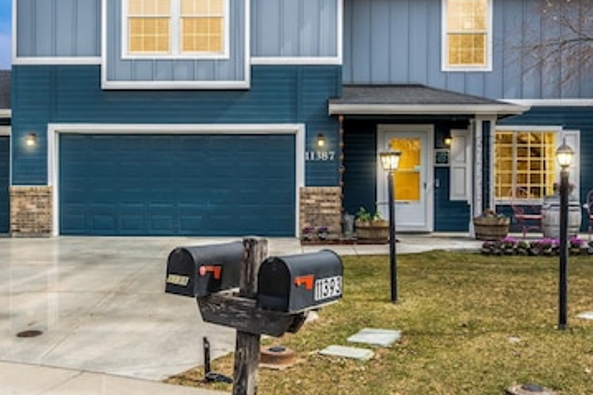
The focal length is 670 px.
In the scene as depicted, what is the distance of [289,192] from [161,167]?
285cm

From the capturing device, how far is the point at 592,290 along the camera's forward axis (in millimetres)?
8919

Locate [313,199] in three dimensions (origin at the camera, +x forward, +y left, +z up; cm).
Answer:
(1435, -34, -3)

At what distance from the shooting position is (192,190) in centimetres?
1450

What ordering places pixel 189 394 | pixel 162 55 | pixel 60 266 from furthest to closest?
pixel 162 55 > pixel 60 266 > pixel 189 394

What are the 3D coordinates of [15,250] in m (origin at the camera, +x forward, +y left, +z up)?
(12.45, 5.28, -0.99)

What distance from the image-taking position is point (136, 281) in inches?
372

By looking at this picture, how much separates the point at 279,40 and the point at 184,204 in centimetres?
407

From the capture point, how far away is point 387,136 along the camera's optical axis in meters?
15.1

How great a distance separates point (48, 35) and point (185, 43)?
3.02 meters

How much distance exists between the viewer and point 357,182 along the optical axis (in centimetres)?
1529

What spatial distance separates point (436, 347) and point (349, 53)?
1063 centimetres

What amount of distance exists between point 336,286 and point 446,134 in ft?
40.5

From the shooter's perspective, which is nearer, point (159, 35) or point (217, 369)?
point (217, 369)

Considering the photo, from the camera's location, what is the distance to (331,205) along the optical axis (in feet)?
47.0

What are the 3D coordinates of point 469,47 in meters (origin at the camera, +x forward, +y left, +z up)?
(15.71, -4.00, 3.48)

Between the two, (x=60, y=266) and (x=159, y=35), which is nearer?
(x=60, y=266)

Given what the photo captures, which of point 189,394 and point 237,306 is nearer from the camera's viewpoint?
point 237,306

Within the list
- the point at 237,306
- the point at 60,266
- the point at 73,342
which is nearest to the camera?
the point at 237,306

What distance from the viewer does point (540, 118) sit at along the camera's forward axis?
51.6 feet

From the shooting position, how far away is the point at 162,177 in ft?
47.6

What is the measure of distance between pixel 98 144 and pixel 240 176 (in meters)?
3.18

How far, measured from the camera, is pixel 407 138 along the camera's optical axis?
1510 cm
